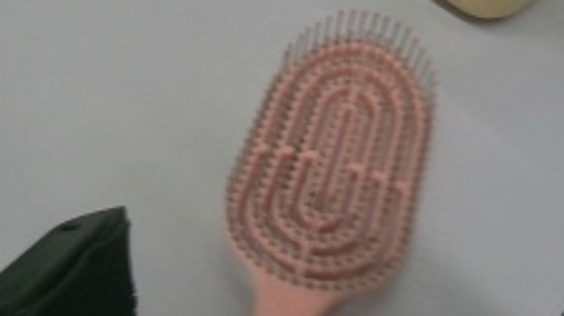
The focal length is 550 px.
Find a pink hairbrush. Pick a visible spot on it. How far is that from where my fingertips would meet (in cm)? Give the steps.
Where the fingertips would meet: pixel (337, 241), depth ≈ 11.2 cm
Pink hairbrush: pixel (327, 174), depth ≈ 22.0 cm
Forward = object depth − fingertip depth = 22.0 − 11.2 = 10.8 cm
Right of the fingertips ≈ 0.4 cm
Down from the fingertips ≈ -2.1 cm
Straight-line distance = √(forward² + right² + down²) = √(10.8² + 0.4² + (-2.1)²) = 11.0 cm
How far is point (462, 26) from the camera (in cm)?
27.6
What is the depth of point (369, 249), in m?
0.204
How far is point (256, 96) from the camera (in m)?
0.246
